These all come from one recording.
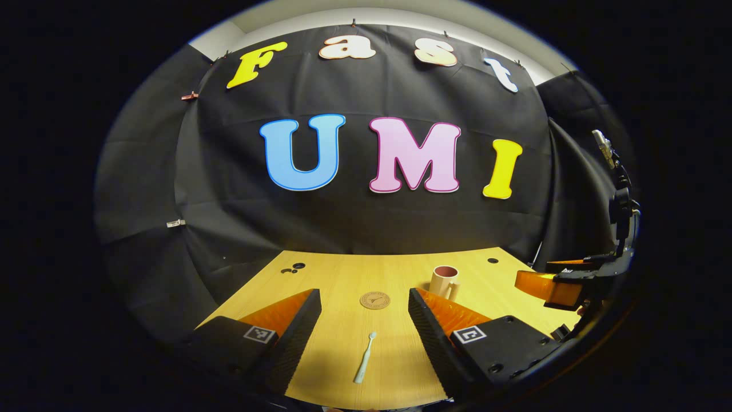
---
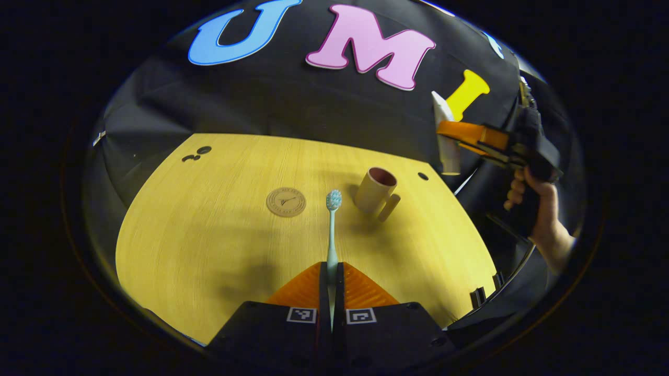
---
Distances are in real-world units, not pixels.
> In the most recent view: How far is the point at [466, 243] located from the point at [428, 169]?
~47.1 cm
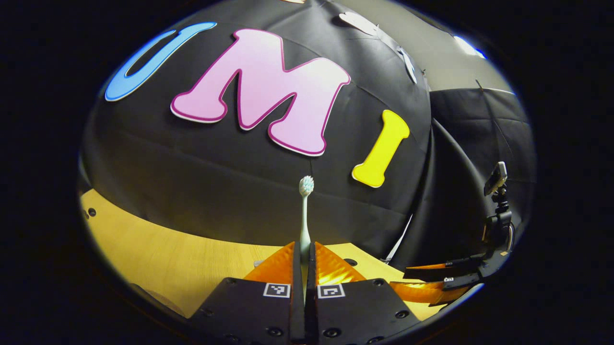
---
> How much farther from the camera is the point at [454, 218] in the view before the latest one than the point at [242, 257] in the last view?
18.0 cm
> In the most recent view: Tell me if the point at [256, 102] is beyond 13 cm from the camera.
yes
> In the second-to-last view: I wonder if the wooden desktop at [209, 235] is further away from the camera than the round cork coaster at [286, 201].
no
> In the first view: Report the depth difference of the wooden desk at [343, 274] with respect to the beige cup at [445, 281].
~19.0 cm
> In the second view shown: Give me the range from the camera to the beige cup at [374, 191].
~37.5 cm
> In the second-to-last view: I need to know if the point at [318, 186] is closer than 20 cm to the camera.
no
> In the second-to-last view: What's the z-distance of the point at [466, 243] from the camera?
~43.8 cm
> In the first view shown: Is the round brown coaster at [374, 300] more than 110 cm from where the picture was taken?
no
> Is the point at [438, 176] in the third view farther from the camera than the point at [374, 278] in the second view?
yes
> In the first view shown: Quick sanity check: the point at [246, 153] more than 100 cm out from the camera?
no
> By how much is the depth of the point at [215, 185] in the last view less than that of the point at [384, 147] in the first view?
32.4 cm
